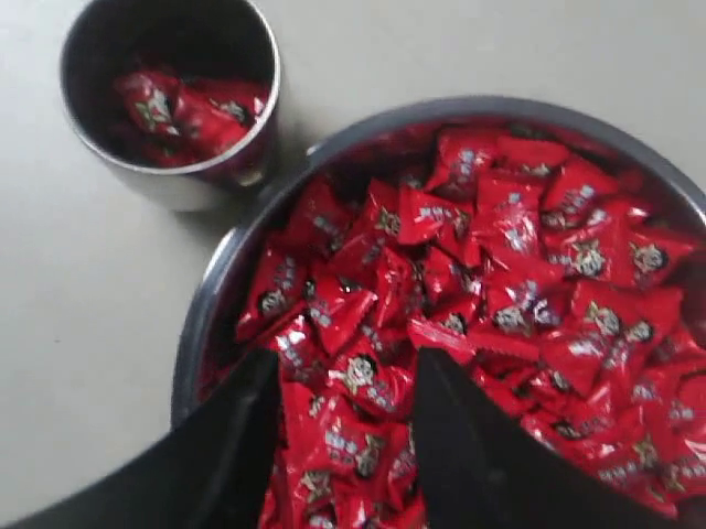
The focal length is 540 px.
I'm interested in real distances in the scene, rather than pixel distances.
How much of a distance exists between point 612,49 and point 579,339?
0.140 meters

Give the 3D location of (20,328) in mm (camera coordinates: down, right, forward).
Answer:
(36, -134, 222)

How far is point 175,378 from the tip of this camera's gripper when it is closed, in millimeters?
95

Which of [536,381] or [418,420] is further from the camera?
[536,381]

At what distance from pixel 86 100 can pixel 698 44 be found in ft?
0.885

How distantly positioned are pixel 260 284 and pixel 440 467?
0.128 m

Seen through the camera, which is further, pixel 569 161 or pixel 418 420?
pixel 569 161

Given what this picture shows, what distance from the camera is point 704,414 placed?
221mm

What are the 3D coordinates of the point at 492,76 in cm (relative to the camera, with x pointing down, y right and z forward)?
(-7.6, 6.5, 25.2)

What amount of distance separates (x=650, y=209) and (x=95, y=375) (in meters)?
0.238

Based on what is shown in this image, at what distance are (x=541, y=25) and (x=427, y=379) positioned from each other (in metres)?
0.212

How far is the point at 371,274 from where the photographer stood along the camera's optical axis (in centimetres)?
22.5

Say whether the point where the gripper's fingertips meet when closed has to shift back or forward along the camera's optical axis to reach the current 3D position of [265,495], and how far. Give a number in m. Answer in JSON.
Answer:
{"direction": "back", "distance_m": 0.018}

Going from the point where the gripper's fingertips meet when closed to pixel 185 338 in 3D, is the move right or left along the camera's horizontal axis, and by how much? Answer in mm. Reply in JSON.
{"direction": "left", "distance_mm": 58}

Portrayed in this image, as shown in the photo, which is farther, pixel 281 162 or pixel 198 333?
pixel 281 162

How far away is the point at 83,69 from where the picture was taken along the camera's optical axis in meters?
0.170

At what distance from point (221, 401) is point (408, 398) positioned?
131 millimetres

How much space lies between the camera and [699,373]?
229 mm

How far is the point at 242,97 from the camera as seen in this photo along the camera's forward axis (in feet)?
0.664

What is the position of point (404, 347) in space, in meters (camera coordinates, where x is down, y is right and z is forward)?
(0.043, 0.021, 0.219)

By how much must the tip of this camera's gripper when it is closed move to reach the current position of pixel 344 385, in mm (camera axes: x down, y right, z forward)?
(24, -2, 89)

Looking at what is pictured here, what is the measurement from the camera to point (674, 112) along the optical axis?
258 millimetres

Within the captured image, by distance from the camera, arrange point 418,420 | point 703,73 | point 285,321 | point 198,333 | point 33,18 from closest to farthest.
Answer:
point 418,420 → point 198,333 → point 285,321 → point 33,18 → point 703,73

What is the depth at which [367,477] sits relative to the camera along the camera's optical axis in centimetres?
20.1

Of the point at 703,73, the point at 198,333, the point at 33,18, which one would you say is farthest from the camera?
the point at 703,73

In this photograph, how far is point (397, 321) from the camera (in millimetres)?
217

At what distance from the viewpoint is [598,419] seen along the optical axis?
215 millimetres
